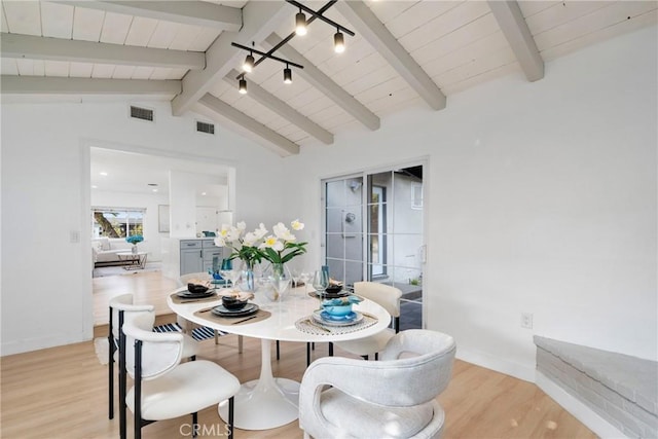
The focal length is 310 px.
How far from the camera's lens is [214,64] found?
2.88 meters

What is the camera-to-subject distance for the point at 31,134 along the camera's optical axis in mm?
3080

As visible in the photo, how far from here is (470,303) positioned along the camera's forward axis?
2.84 meters

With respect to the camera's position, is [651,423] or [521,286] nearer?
[651,423]

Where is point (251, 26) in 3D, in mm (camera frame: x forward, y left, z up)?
(2346, 587, 1461)

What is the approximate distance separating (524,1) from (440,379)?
2305mm

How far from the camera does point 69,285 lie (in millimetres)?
3289

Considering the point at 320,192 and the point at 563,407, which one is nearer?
the point at 563,407

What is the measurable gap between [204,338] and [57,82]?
291 cm

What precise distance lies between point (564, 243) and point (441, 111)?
62.2 inches

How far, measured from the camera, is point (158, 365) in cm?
139

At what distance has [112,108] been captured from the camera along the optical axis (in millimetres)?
3557

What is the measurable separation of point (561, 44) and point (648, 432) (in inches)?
95.6

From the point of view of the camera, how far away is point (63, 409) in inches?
82.7

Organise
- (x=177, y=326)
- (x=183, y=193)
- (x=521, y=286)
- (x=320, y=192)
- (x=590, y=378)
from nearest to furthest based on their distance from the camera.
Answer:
(x=590, y=378)
(x=521, y=286)
(x=177, y=326)
(x=320, y=192)
(x=183, y=193)

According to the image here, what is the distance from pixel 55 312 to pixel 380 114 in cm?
407

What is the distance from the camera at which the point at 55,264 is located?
10.6 feet

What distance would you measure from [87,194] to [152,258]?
7.59 meters

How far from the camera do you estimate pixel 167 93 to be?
3537mm

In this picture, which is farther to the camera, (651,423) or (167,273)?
(167,273)

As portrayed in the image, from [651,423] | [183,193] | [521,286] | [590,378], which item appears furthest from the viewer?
[183,193]

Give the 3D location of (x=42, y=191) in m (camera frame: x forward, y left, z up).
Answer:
(3.15, 2.91, 0.28)

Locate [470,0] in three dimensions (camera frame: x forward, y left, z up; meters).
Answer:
(2.03, -0.93, 1.43)
